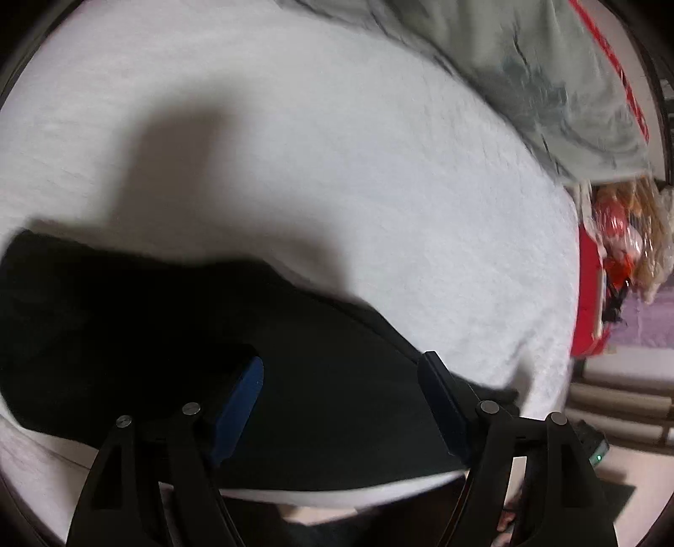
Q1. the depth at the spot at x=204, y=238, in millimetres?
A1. roughly 119mm

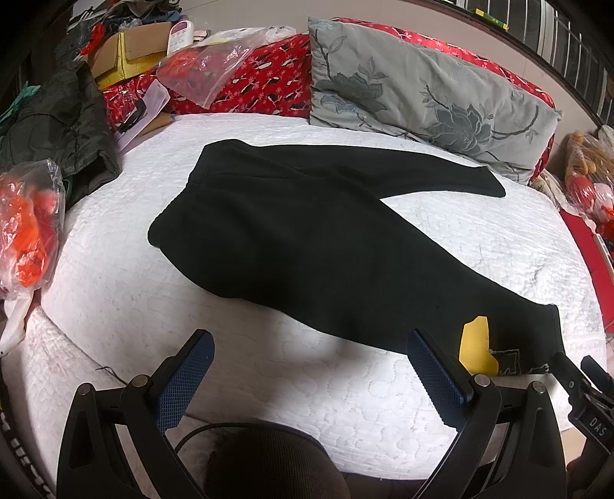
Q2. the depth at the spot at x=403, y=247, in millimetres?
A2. roughly 237mm

